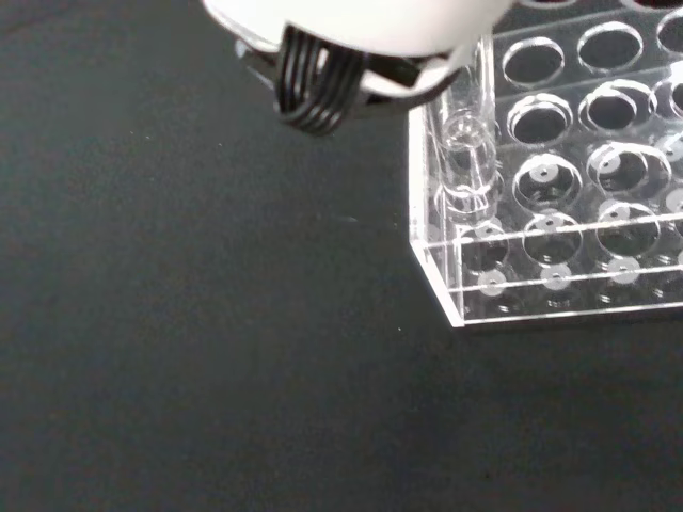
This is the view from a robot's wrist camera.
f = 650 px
Q1. How far does the rack at x=555, y=282 lie from the point of view of this shot?
A1. Roughly 25.2 centimetres from the viewpoint.

Q2. distance from camera to the spot at pixel x=275, y=216?
A2. 31.2 centimetres or so.

Q3. Please tell me the depth of the spot at pixel x=637, y=287 as seen from the camera.
A3. 24.5 centimetres from the camera.

Q4. does the spot at pixel x=218, y=41 exceed 95 centimetres in distance from the camera
Write 1 for yes and 0 for no.
A4. 0

Q5. How far back from the lens is the spot at pixel x=171, y=299?
A5. About 31.0 centimetres from the camera.

Q6. Find the depth of the spot at pixel x=2, y=324.
A6. Somewhere near 33.6 centimetres.

